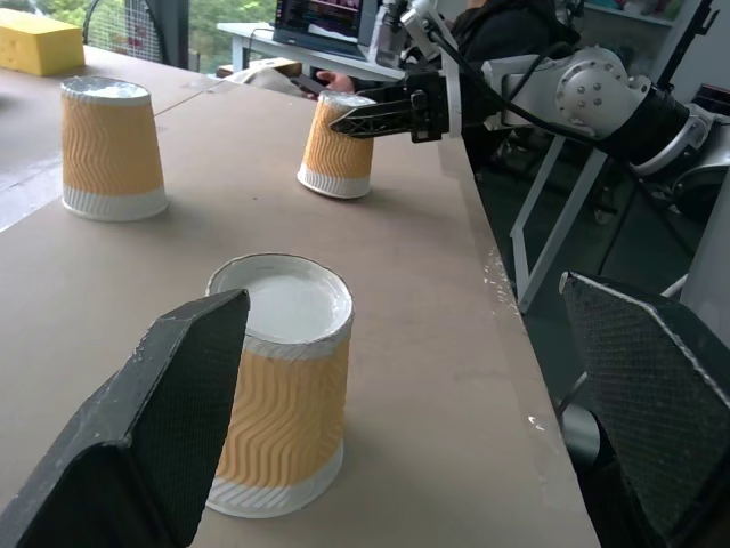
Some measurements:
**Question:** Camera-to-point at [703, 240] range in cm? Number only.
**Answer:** 24.7

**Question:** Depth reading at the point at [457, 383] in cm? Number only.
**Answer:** 25.2

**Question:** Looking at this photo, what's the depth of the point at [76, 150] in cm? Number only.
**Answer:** 28.7

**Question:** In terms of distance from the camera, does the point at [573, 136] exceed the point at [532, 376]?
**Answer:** yes

